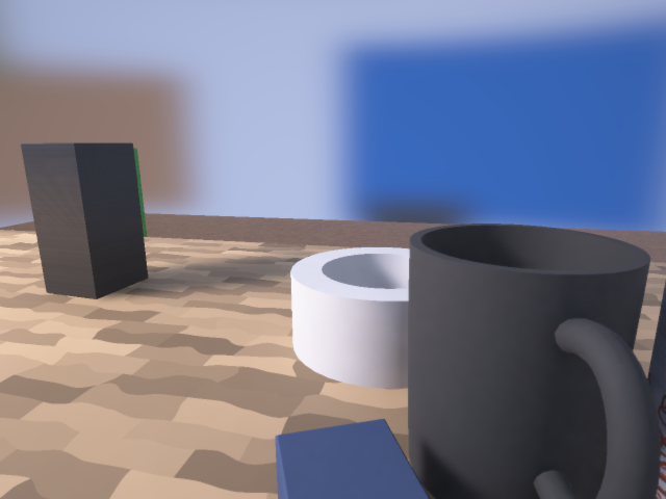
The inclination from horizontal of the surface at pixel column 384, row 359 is 90°.
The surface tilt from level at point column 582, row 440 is 88°.
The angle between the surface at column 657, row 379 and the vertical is 0°.
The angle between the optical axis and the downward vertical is 76°.
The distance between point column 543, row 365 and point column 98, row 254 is 13.5 in.
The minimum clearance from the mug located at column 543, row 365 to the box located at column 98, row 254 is 11.1 in.
